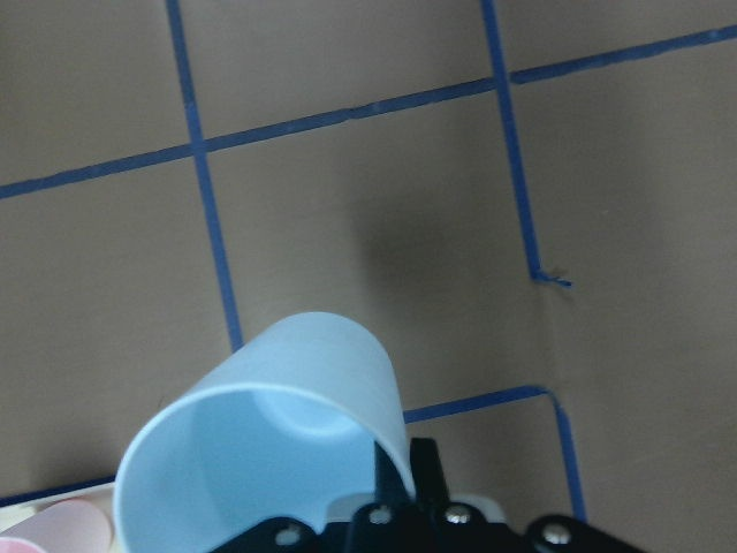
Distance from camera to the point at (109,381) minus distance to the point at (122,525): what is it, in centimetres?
28.0cm
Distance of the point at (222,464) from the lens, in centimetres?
18.1cm
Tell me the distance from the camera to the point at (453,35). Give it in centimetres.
41.3cm
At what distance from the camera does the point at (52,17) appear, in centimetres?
41.5cm
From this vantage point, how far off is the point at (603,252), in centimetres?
41.7cm
